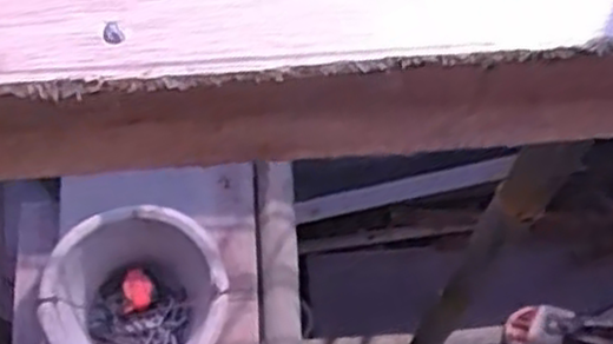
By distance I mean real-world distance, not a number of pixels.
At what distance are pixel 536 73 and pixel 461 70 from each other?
0.065 ft

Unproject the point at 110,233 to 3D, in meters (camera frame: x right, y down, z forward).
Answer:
(-0.285, 0.090, 1.289)

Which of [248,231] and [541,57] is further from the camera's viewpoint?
[248,231]

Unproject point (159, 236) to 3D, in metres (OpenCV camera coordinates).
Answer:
(-0.215, 0.094, 1.309)

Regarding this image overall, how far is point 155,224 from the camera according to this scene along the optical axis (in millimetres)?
1301

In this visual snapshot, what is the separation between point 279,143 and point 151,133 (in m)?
0.04

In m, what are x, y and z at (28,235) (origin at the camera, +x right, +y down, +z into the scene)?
(-0.461, 0.105, 1.470)

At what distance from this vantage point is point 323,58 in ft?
0.71

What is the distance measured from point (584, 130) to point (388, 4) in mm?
81

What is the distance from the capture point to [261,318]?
138.5 centimetres

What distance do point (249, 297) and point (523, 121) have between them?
1.16 metres

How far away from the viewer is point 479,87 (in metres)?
0.24

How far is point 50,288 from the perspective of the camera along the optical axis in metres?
1.21

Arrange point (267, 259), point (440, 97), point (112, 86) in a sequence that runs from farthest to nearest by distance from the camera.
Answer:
point (267, 259)
point (440, 97)
point (112, 86)

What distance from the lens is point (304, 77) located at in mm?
220

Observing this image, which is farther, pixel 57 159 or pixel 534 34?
pixel 57 159

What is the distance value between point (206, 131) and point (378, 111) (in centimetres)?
4.7

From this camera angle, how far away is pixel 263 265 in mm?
1375

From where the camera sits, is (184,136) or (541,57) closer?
(541,57)

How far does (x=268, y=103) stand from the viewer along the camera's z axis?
0.23 metres

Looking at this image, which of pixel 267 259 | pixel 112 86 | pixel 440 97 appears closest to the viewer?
pixel 112 86

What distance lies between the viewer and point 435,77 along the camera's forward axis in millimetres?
228

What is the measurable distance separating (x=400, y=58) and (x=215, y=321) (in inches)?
40.37
